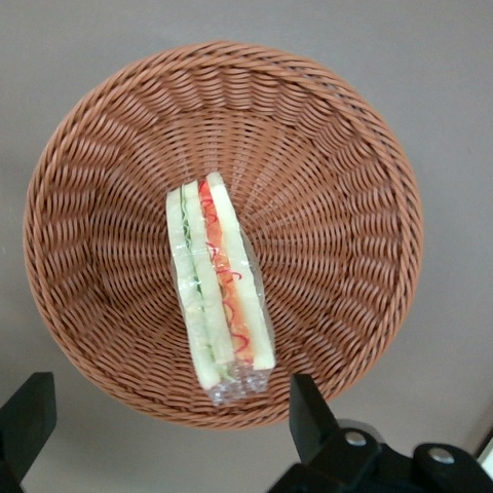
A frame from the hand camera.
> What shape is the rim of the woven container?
Round
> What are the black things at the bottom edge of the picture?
Gripper fingers
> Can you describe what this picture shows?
A wrapped sandwich on white bread lies in a round brown wicker basket on a grey surface, with black gripper fingers at the bottom edge.
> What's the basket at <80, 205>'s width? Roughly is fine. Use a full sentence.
Width-wise, the basket at <80, 205> comes in at 0.29m.
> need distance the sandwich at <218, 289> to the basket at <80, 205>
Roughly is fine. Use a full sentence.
The sandwich at <218, 289> and the basket at <80, 205> sit about 0.14m from each other.
